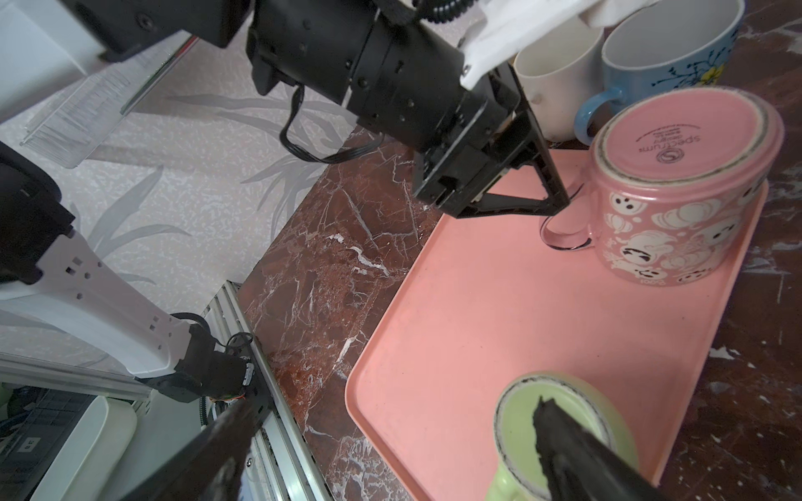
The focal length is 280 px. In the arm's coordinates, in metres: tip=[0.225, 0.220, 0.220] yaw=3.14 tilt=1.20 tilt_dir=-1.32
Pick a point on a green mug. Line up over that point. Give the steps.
Green mug: pixel (519, 481)
Where the gripper would land: (526, 453)
Error right in the picture ~ 0.014 m, ignoring height (the point only appears left of the landing spot because of the viewpoint)
Error up in the picture ~ -0.017 m
Picture right, in the arm's axes = (cos(yaw), sin(yaw)) = (cos(3.14), sin(3.14)) = (-1.000, 0.002)
Picture up, in the arm's axes = (-sin(yaw), cos(yaw)) = (-0.002, -1.000)
Move = error right * picture right + error up * picture up = 0.014 * (-1.000, 0.002) + (-0.017) * (-0.002, -1.000) = (-0.014, 0.017) m
Goal = tip + move = (0.225, 0.220) + (-0.014, 0.017) = (0.211, 0.237) m
Distance to move = sqrt((-0.014)**2 + 0.017**2) = 0.022 m
Lined up before moving (within 0.02 m)? 0.022 >= 0.02, so no
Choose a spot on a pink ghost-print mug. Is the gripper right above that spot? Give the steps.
Pink ghost-print mug: pixel (683, 153)
Where the gripper would land: (526, 453)
Error right in the picture ~ 0.153 m
Error up in the picture ~ 0.127 m
Picture right, in the arm's axes = (cos(yaw), sin(yaw)) = (cos(3.14), sin(3.14)) = (-1.000, 0.002)
Picture up, in the arm's axes = (-sin(yaw), cos(yaw)) = (-0.002, -1.000)
Move = error right * picture right + error up * picture up = 0.153 * (-1.000, 0.002) + 0.127 * (-0.002, -1.000) = (-0.153, -0.127) m
Goal = tip + move = (0.225, 0.220) + (-0.153, -0.127) = (0.072, 0.093) m
Distance to move = sqrt((-0.153)**2 + (-0.127)**2) = 0.199 m
Lined up (within 0.02 m)? 0.199 >= 0.02, so no
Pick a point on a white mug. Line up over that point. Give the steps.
White mug: pixel (572, 84)
Where the gripper would land: (526, 453)
Error right in the picture ~ 0.146 m
Error up in the picture ~ 0.281 m
Picture right, in the arm's axes = (cos(yaw), sin(yaw)) = (cos(3.14), sin(3.14)) = (-1.000, 0.002)
Picture up, in the arm's axes = (-sin(yaw), cos(yaw)) = (-0.002, -1.000)
Move = error right * picture right + error up * picture up = 0.146 * (-1.000, 0.002) + 0.281 * (-0.002, -1.000) = (-0.147, -0.281) m
Goal = tip + move = (0.225, 0.220) + (-0.147, -0.281) = (0.078, -0.061) m
Distance to move = sqrt((-0.147)**2 + (-0.281)**2) = 0.317 m
Lined up before moving (within 0.02 m)? 0.317 >= 0.02, so no
